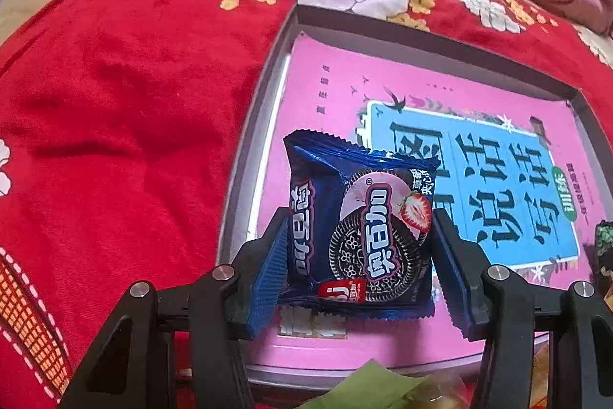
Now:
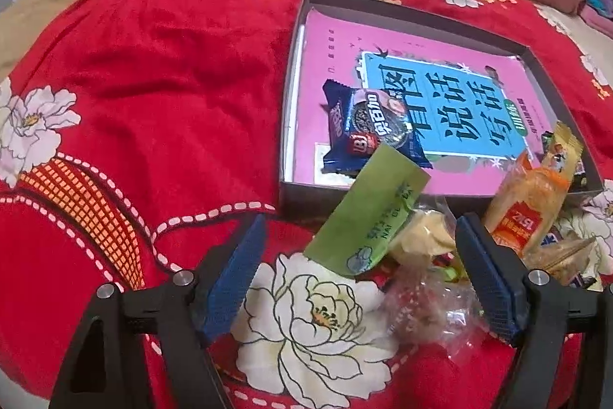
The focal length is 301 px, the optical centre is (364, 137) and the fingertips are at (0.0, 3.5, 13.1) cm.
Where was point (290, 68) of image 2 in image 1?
[250, 135]
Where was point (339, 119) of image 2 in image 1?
[309, 251]
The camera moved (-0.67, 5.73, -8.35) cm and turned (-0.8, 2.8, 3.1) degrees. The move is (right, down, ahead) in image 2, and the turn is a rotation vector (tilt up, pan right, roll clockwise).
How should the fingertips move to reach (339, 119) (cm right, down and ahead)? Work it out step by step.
In image 1: (309, 251)
Lens distortion: small
Corrected for the turn = (309, 251) rotated by (0.8, -2.8, -3.1) degrees = (300, 251)
Parallax in y = 251 − 119 = 132 px
Pixels from centre = 251 − 137 = 114 px
Depth = (focal length × move down − pixels from centre × move ahead) ÷ parallax = (301 × 5.73 − 114 × (-8.35)) ÷ 132 = (1724.73 − (-951.9)) ÷ 132 = 2676.63 ÷ 132 = 20.3 cm
Right of the camera = (x − centre x) × depth ÷ focal length = (339 − 364) × 20.3 ÷ 301 = -1.7 cm
Down from the camera = (y − centre y) × depth ÷ focal length = (119 − 137) × 20.3 ÷ 301 = -1.2 cm
Offset = (right, down, depth) − fingertips = (-1.7, -1.2, 20.3) − (0.0, 3.5, 13.1) = (-1.7, -4.7, 7.2) cm
Between the fingers? no
